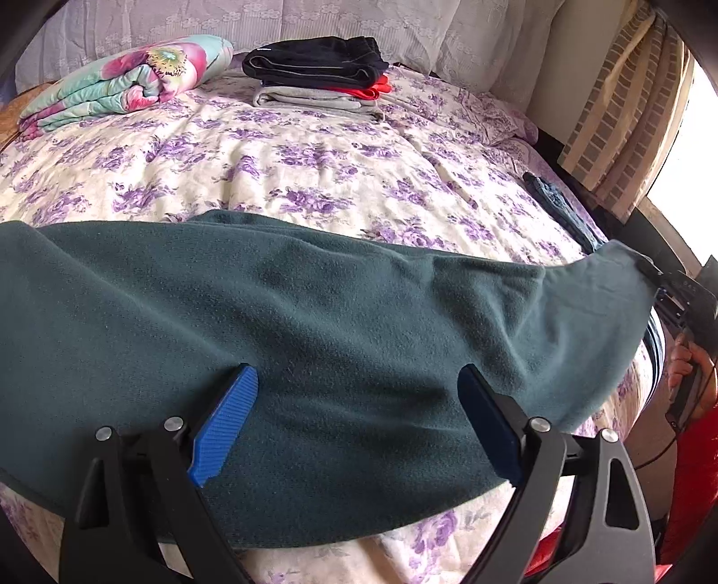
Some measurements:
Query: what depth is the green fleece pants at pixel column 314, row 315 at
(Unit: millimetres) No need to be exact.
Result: 122
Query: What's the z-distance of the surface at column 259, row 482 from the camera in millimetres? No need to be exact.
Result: 76
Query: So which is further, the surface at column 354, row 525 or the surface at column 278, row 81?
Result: surface at column 278, row 81
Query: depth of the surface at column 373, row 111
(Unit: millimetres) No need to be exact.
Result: 436
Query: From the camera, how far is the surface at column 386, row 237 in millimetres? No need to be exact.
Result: 198
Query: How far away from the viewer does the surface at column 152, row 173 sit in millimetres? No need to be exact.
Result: 179
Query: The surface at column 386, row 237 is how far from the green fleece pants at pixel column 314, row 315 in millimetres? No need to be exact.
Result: 99
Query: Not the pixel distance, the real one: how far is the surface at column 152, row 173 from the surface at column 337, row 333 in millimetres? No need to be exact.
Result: 222
